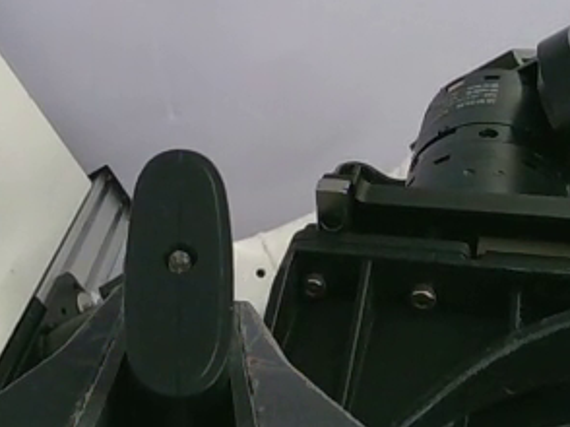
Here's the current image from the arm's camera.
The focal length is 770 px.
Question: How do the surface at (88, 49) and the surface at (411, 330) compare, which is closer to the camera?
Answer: The surface at (411, 330).

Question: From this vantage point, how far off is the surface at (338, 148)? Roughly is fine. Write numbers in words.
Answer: Eight hundred thirty-two millimetres.

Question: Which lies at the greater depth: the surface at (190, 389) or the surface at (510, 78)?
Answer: The surface at (510, 78).

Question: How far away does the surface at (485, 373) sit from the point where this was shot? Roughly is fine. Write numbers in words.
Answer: One hundred eighty-eight millimetres.

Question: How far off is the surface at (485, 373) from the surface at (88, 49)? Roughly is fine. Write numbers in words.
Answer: Six hundred sixty-four millimetres.

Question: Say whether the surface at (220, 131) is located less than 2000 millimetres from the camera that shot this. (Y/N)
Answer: Y.

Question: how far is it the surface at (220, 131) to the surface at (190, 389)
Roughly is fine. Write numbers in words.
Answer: Seven hundred thirty-seven millimetres.

